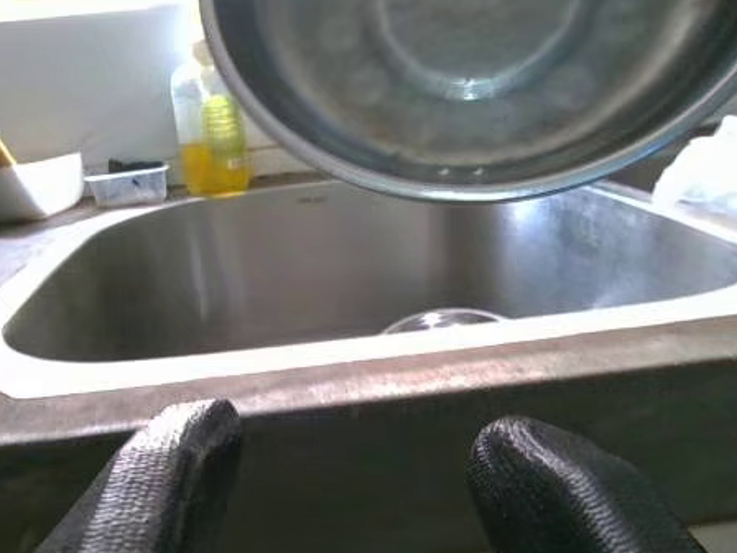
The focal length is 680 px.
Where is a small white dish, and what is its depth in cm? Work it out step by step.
Location: (9, 176)
Opposite edges: (12, 166), (19, 220)
Apparent span = √((19 - 12)² + (220 - 166)²) = 54 px
Real span ≈ 5.2 cm
Depth = focal length × real span / apparent span = 680 × 5.2 / 54 = 65.5 cm
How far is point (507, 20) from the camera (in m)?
0.191
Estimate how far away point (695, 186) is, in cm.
44.9
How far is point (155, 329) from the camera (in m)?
0.668
